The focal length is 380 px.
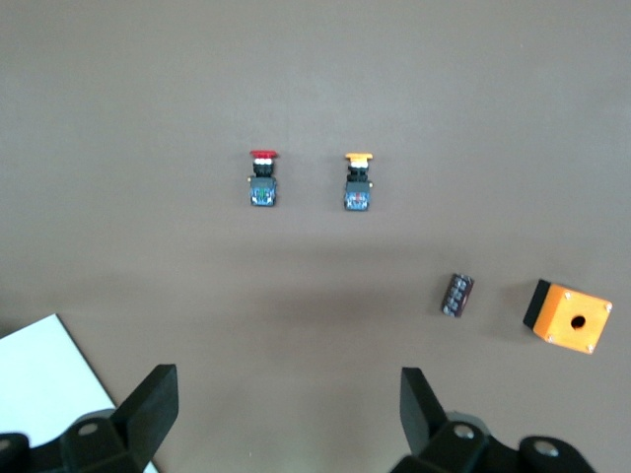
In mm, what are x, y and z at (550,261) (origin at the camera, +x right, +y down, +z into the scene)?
(356, 36, 580)

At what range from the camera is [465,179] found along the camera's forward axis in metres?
0.562

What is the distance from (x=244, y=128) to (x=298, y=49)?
0.443ft

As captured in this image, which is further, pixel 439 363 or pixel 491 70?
pixel 439 363

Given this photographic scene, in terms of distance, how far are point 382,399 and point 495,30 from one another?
582 mm

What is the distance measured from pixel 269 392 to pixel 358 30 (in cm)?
57.2

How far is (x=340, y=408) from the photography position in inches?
24.78

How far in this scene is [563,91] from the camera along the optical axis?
1.766 feet

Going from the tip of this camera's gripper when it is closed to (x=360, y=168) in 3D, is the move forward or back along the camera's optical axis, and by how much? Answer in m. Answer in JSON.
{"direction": "forward", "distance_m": 0.375}

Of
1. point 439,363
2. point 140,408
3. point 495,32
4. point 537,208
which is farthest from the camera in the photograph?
point 439,363

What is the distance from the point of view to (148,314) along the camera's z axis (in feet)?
2.000

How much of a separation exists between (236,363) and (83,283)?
0.275m

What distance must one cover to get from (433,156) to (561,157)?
7.39 inches

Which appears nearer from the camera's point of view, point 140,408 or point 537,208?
point 140,408

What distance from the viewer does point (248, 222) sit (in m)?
0.581

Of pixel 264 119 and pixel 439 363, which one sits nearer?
pixel 264 119

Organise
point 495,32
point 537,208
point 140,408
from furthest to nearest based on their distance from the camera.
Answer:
point 537,208 > point 495,32 > point 140,408

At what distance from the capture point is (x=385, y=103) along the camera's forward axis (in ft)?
1.796

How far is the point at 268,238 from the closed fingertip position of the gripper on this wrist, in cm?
43.0

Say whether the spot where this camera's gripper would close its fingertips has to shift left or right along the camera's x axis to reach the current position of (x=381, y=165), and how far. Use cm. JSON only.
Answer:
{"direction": "right", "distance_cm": 10.4}

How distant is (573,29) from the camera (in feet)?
1.721

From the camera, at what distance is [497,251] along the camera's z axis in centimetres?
58.0

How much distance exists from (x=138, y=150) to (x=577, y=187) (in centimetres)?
65.5

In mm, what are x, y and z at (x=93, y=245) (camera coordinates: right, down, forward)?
(-352, 12, 593)

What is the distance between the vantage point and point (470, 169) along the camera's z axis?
560 millimetres

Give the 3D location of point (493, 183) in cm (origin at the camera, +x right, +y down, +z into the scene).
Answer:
(26.0, -8.0, 56.3)

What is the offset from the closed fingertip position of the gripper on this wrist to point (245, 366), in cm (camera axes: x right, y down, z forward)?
(-10.7, 14.9, 45.7)
